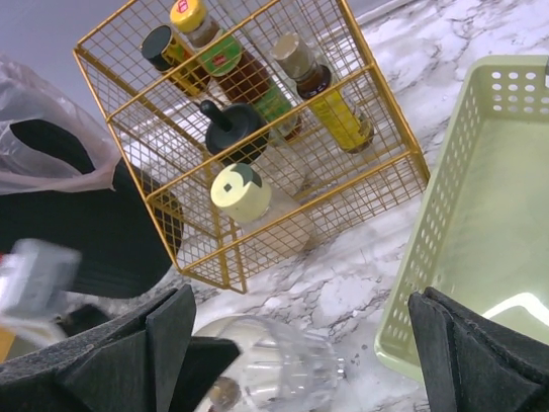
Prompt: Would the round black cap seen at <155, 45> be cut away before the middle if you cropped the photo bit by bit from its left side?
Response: yes

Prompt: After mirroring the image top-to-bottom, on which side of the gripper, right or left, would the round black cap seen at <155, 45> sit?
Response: left

